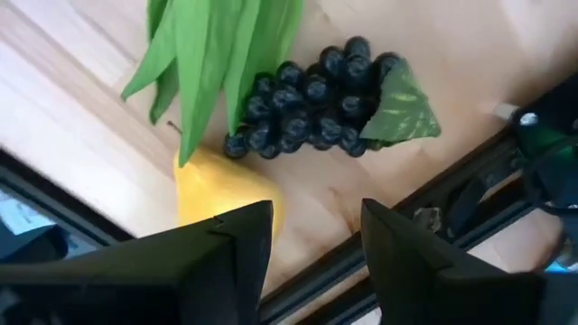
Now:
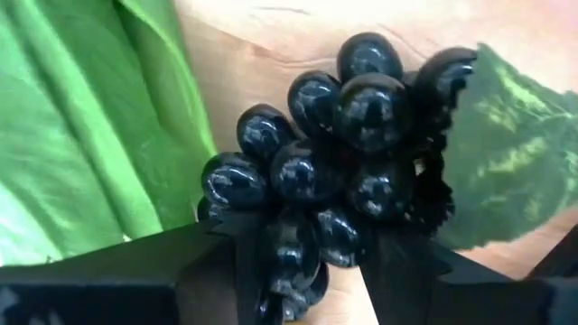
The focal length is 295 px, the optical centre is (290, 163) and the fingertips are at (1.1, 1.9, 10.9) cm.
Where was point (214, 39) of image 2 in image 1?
[309, 2]
